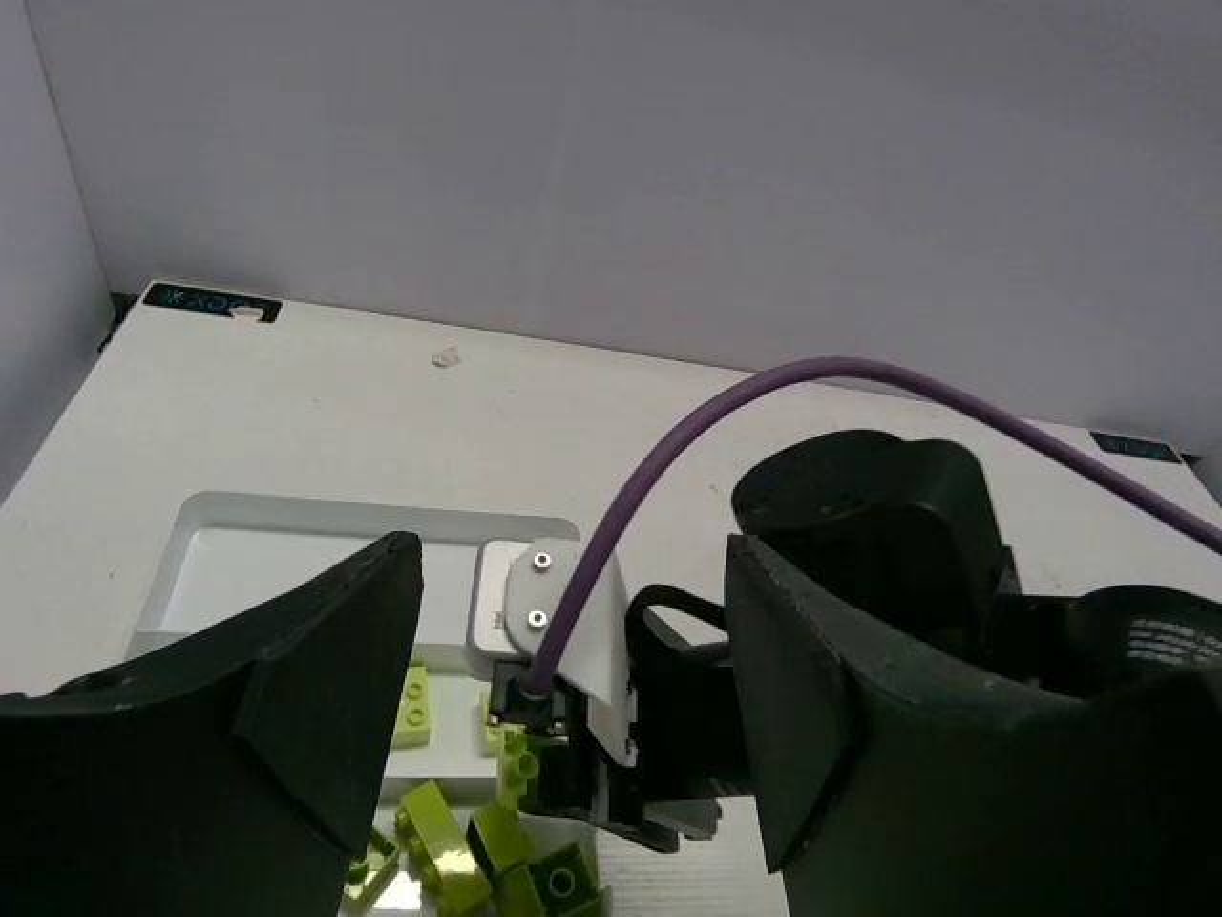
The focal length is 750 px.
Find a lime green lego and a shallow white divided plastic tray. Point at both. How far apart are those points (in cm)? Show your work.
Lime green lego: pixel (430, 831), depth ≈ 37.8 cm
Shallow white divided plastic tray: pixel (239, 549), depth ≈ 50.1 cm
Offset in the image plane ≈ 20.3 cm
Depth offset = 50.1 - 37.8 = 12.3 cm
Total distance = sqrt(offset in the image plane^2 + depth offset^2) = sqrt(20.3^2 + 12.3^2) = 23.7 cm
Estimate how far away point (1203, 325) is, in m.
0.749
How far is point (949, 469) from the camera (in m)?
0.206
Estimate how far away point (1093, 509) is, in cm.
74.3
